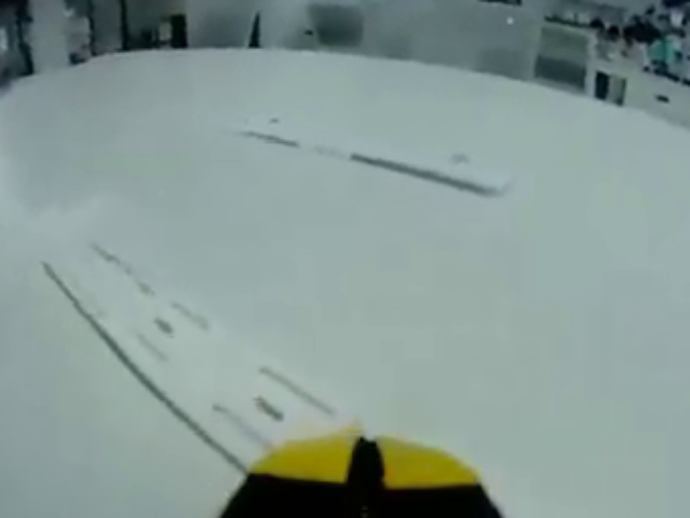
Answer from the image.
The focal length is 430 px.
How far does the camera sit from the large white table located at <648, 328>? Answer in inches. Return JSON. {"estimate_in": 6.5}
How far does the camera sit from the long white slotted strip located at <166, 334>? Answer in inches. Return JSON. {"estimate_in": 6.4}
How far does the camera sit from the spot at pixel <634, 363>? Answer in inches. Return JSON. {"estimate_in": 5.8}
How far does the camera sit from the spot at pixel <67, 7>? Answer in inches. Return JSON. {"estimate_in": 153.5}
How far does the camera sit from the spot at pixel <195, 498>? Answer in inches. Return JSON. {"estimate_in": 4.1}
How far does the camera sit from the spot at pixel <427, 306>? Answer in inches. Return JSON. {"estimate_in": 7.2}
